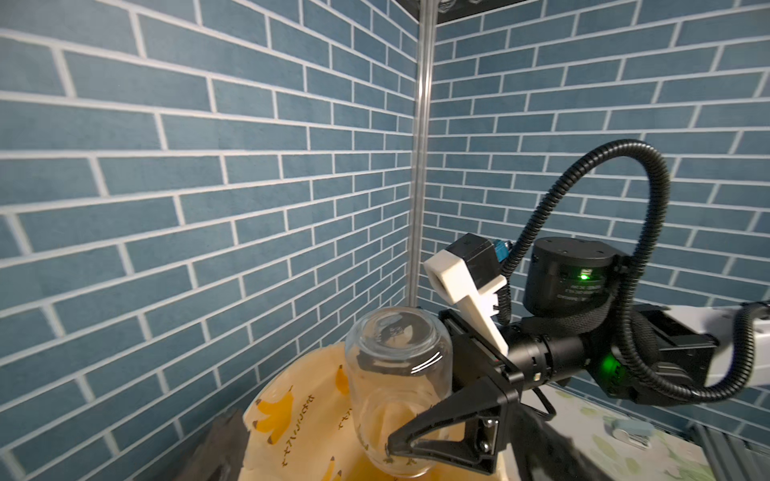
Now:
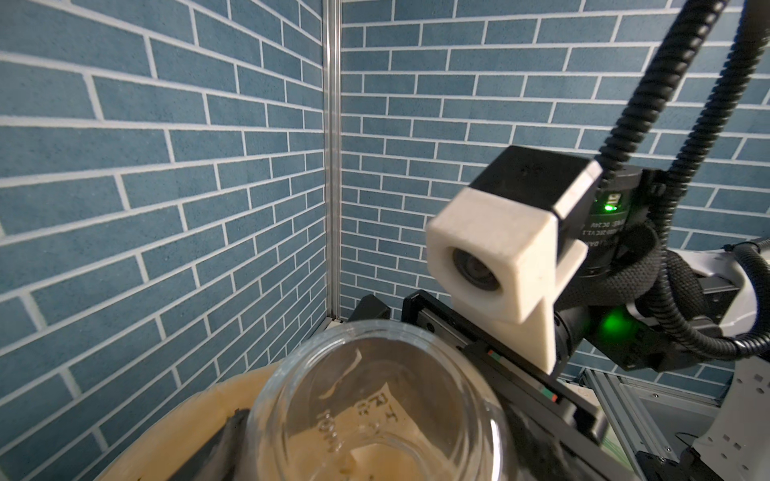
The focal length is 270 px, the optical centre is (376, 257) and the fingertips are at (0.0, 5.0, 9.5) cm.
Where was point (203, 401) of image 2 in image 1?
[319, 354]
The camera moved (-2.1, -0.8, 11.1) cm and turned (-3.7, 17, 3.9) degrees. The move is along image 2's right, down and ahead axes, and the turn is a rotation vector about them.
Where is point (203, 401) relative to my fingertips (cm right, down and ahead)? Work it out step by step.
Same point in image 1: (319, 354)
Lens distortion: small
Corrected for the turn = (319, 354) rotated by (3.7, -17, -3.9) degrees = (237, 351)
Parallax in y = 351 − 401 = -50 px
Pixels from centre = 351 − 257 = 94 px
Depth = (focal length × move down − pixels from centre × move ahead) / parallax = (270 × (-0.8) − 94 × 11.1) / (-50) = (-216 − 1043.4) / (-50) = -1259.4 / (-50) = 25.2 cm
Right of the camera ≈ -16.2 cm
Down from the camera ≈ 12.6 cm
From the fingertips = (right, down, depth) − fingertips = (-16.2, 12.6, 25.2) − (0.0, 5.0, 9.5) = (-16.2, 7.6, 15.7) cm
Between the fingers? no
